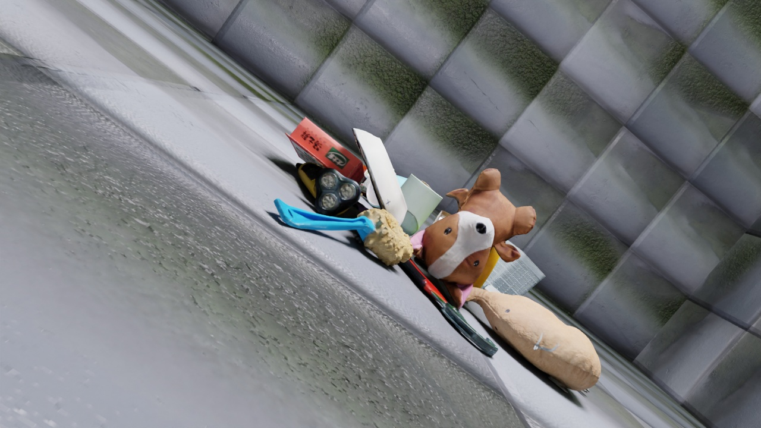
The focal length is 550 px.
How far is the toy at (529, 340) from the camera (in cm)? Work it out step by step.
Opposite edges: (471, 291), (600, 376)
Physical size across the view ≈ 22.0 cm
Apparent size = √((600 − 471)² + (376 − 291)²) = 154 px
Depth = focal length × physical size ÷ apparent size = 550 × 22.0 ÷ 154 = 78.6 cm
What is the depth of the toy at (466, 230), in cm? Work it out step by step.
Opposite edges: (438, 280), (527, 206)
Physical size across the view ≈ 16.8 cm
Apparent size = √((527 − 438)² + (280 − 206)²) = 116 px
Depth = focal length × physical size ÷ apparent size = 550 × 16.8 ÷ 116 = 79.7 cm
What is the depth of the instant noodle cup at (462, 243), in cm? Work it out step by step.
Opposite edges: (428, 270), (495, 229)
Physical size across the view ≈ 13.0 cm
Apparent size = √((495 − 428)² + (270 − 229)²) = 79 px
Depth = focal length × physical size ÷ apparent size = 550 × 13.0 ÷ 79 = 90.5 cm
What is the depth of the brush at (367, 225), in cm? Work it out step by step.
Opposite edges: (275, 199), (413, 255)
Physical size across the view ≈ 16.8 cm
Apparent size = √((413 − 275)² + (255 − 199)²) = 149 px
Depth = focal length × physical size ÷ apparent size = 550 × 16.8 ÷ 149 = 62.0 cm
